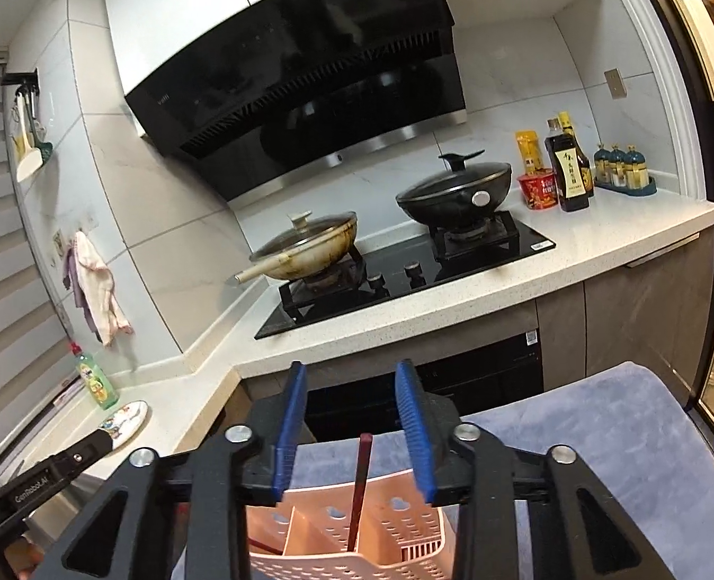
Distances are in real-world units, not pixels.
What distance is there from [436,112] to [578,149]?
18.69 inches

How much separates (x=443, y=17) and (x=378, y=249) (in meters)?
0.770

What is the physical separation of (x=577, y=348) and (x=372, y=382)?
0.482 m

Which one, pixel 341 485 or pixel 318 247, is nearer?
pixel 341 485

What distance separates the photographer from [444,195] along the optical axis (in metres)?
0.706

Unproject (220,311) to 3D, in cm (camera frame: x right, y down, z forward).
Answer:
(-42.1, 6.7, 95.4)

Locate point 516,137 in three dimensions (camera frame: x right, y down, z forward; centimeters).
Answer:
(55.7, -52.9, 95.7)

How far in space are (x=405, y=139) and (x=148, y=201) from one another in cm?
81.1

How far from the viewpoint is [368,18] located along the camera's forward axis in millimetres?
590

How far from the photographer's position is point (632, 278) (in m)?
0.536

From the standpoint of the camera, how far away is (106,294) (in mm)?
682

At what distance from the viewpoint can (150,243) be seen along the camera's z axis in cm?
73.0

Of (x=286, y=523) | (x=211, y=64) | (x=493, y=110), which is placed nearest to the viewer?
(x=286, y=523)

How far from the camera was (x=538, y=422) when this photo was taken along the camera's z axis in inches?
13.58

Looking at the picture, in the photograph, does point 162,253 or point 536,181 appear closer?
point 162,253

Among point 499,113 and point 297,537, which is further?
point 499,113

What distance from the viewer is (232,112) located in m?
0.756

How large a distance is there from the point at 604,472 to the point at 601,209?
76.3cm

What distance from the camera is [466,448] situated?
0.072 metres

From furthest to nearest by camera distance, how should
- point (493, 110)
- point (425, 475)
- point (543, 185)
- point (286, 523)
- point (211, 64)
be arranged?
point (493, 110) → point (543, 185) → point (211, 64) → point (286, 523) → point (425, 475)

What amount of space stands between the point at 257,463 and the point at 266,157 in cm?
107.3

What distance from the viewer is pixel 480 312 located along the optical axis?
59.8 centimetres

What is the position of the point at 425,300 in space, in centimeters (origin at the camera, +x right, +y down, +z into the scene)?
(14.0, 2.1, 66.6)
